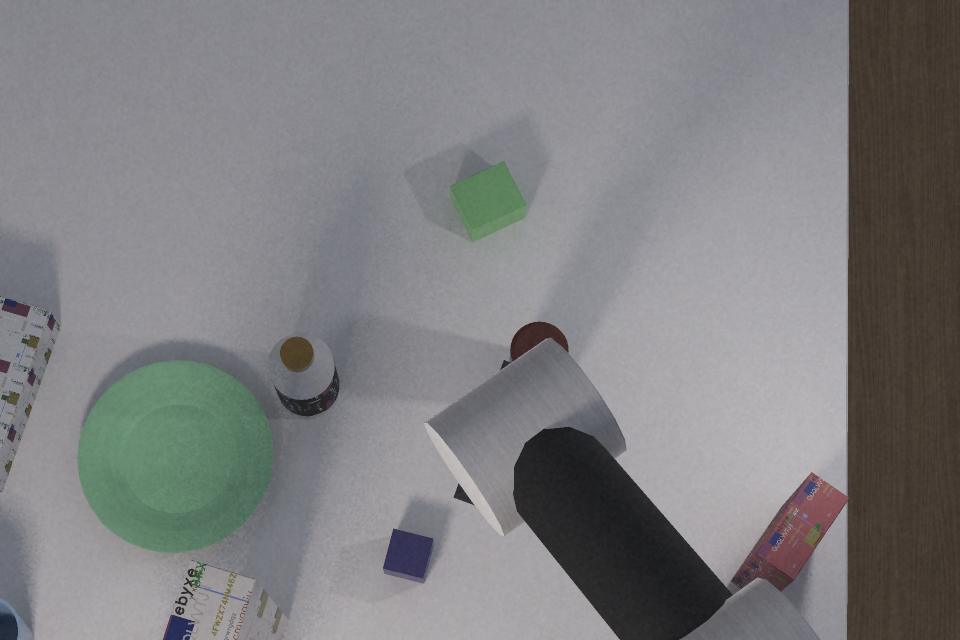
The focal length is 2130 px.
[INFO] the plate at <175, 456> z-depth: 2.04 m
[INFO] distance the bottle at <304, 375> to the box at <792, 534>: 0.46 m
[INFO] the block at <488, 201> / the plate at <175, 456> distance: 0.39 m
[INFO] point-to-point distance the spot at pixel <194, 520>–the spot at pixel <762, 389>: 0.56 m
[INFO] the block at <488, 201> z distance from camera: 2.06 m
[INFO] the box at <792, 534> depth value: 1.84 m
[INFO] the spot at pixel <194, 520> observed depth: 2.02 m
